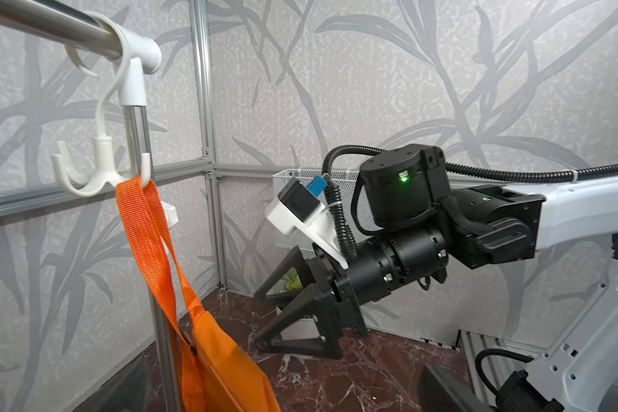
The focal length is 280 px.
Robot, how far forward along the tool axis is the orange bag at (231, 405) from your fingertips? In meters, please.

Something like 0.124 m.

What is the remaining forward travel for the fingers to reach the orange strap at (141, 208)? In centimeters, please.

15.4 cm from the fingertips.

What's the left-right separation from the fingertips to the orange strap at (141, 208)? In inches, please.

It's 4.8 in left.

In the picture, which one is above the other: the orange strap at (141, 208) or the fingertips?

The orange strap at (141, 208) appears above the fingertips in the picture.

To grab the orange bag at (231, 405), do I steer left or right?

Pretty sure it's left.

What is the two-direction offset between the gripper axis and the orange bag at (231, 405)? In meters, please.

It's 0.057 m left and 0.221 m down in the gripper's frame.

